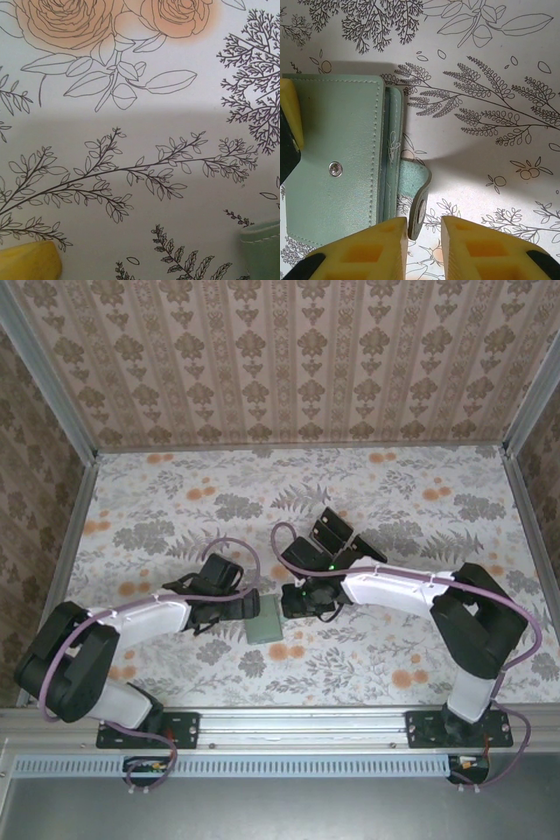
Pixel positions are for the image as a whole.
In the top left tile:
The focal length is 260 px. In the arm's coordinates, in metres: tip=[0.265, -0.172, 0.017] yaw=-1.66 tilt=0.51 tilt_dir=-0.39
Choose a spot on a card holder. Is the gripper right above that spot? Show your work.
Card holder: at (273, 260)
Spot straight below the gripper: (179, 243)
Gap right in the image ≈ 0.033 m
Gap up in the image ≈ -0.005 m
Image right, in the arm's axes = (cos(yaw), sin(yaw)) = (cos(-1.66), sin(-1.66)) = (-0.089, -0.996)
Image up, in the arm's axes = (-sin(yaw), cos(yaw)) = (0.996, -0.089)
Move = gap right × image right + gap up × image up = 0.033 × (-0.089, -0.996) + (-0.005) × (0.996, -0.089) = (-0.008, -0.032) m
New position = tip + move = (0.265, -0.172) + (-0.008, -0.032) = (0.257, -0.204) m
Distance to move = √((-0.008)² + (-0.032)²) = 0.033 m
Lined up (within 0.02 m)? 0.033 ≥ 0.02, so no
